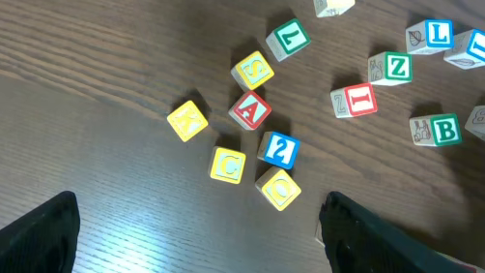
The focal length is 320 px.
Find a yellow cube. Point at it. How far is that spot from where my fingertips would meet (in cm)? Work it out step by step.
Where the fingertips would meet: pixel (194, 210), depth ~ 9.5 cm
Yellow cube: pixel (187, 121), depth ~ 30.5 cm
Forward = object depth - fingertip depth = 30.5 - 9.5 = 21.0 cm
Right of the fingertips ~ -0.8 cm
Down from the fingertips ~ -1.2 cm
Distance = sqrt(forward**2 + right**2 + down**2) = sqrt(21.0**2 + (-0.8)**2 + (-1.2)**2) = 21.0 cm
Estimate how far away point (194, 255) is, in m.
0.32
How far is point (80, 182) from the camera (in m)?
0.32
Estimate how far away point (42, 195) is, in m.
0.32
